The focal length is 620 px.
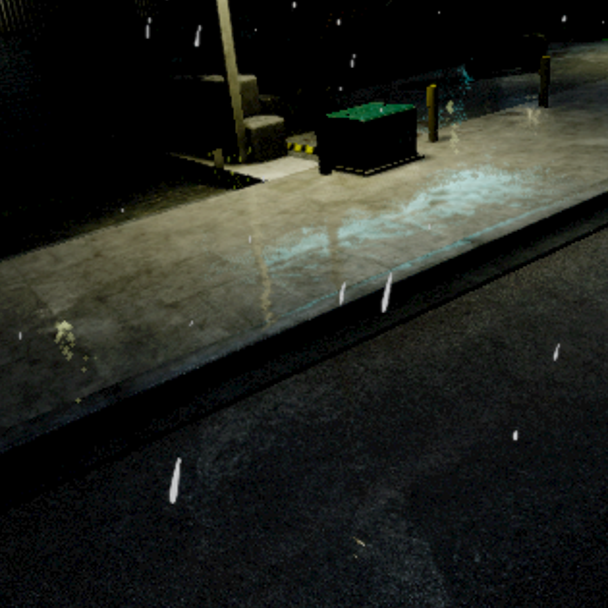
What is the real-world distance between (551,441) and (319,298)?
9.60ft

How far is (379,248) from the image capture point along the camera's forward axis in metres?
8.56

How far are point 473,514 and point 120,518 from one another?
261 centimetres

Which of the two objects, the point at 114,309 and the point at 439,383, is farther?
the point at 114,309

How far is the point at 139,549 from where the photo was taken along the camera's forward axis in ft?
15.0

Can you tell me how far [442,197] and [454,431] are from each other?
553cm

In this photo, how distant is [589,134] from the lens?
41.8 ft

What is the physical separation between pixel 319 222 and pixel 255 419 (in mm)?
4607

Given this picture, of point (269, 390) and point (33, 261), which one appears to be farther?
point (33, 261)

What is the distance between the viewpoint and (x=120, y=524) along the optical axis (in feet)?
15.7

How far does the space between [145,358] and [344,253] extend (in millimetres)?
3256

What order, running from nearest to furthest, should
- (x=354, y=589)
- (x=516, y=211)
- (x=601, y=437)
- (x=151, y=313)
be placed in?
(x=354, y=589)
(x=601, y=437)
(x=151, y=313)
(x=516, y=211)

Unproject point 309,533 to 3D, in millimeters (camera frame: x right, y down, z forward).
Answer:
(10, 1611, 4617)

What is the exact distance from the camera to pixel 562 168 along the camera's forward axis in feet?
35.7

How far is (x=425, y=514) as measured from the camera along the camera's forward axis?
4721mm

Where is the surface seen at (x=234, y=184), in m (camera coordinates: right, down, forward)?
(-1.71, -2.91, 14.58)

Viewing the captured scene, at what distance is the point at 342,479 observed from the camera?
5077 mm

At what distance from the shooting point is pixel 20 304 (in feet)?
26.4

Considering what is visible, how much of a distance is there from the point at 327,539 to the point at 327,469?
2.28ft

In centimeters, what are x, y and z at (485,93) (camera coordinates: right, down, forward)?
(543, -647, 1915)

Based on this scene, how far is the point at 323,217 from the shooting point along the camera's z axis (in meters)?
9.96

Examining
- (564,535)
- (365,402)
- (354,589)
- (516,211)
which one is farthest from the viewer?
(516,211)
